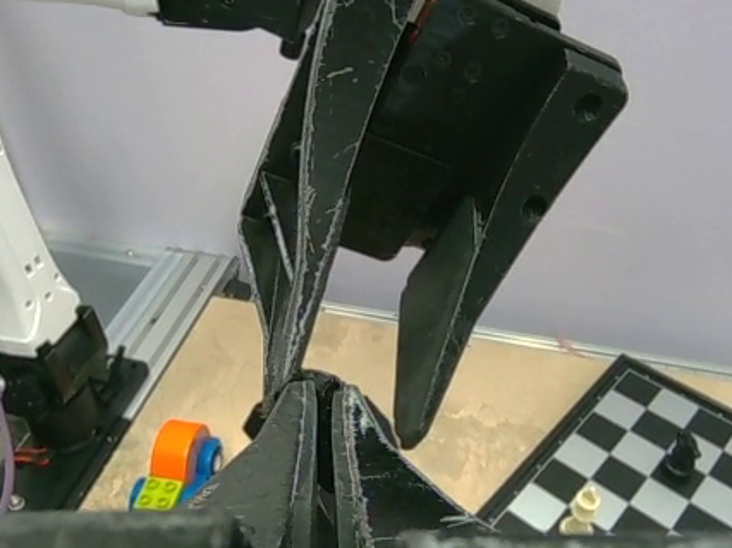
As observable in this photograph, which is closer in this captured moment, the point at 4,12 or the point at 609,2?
the point at 609,2

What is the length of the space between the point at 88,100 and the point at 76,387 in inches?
13.81

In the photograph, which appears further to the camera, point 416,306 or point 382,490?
point 416,306

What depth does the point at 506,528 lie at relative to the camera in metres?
0.033

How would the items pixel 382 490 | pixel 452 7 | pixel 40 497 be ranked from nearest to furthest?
pixel 382 490 < pixel 452 7 < pixel 40 497

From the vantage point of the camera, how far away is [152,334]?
736mm

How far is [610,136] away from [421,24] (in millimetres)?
490

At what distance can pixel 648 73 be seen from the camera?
59.5 cm

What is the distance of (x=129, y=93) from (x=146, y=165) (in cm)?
8.8

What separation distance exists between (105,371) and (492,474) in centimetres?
38.7

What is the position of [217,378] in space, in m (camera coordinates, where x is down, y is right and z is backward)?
(0.108, -0.154, -0.687)

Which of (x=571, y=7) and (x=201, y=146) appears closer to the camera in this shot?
(x=571, y=7)

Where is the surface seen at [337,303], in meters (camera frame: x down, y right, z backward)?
(0.036, -0.035, -0.815)

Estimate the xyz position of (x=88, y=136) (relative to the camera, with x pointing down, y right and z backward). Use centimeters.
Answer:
(-15.9, -32.2, -77.6)

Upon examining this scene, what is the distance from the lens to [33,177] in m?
0.832

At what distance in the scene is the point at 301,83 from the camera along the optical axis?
0.667 ft

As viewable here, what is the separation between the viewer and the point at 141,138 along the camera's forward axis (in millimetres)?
762

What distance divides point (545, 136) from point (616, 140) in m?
0.481

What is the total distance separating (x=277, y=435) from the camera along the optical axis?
107 mm

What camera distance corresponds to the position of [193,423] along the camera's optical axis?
581 mm

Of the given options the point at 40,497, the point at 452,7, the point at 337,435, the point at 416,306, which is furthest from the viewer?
the point at 40,497

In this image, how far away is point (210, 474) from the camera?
579 mm

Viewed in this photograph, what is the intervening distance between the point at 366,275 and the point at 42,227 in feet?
1.471
